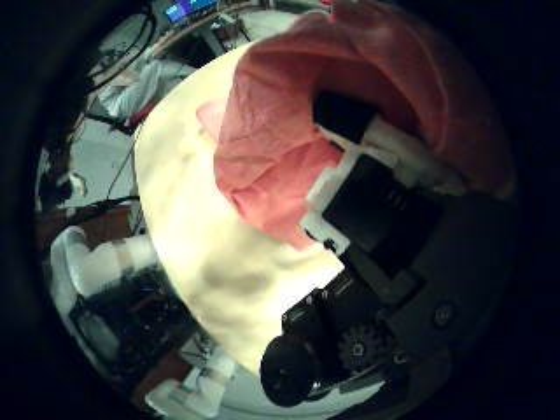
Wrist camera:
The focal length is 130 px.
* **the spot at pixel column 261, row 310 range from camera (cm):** 22.6
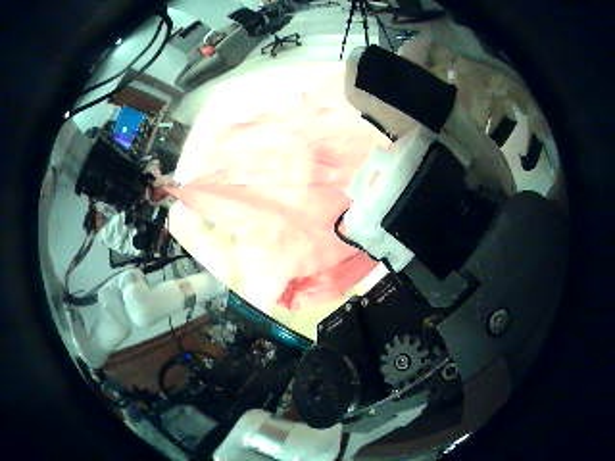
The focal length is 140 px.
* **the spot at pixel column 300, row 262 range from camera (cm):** 31.1
